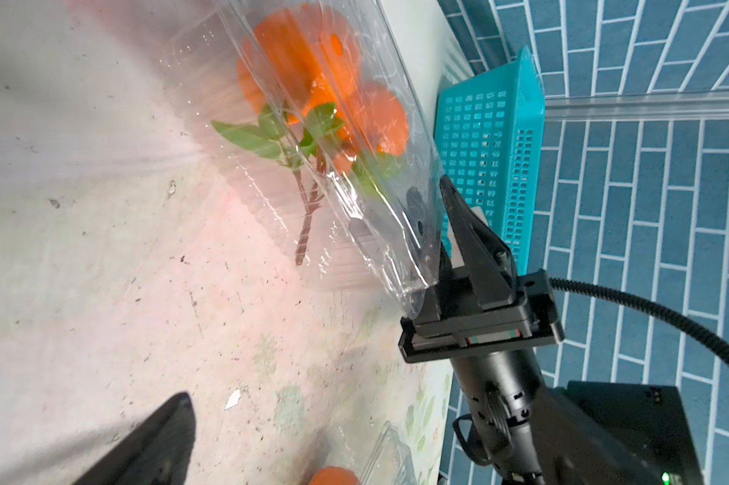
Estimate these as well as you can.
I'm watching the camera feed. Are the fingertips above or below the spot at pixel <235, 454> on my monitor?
Above
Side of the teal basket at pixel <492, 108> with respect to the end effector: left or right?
Right
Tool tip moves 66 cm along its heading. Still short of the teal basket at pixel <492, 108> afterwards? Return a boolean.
False
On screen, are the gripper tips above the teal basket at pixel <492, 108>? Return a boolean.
False
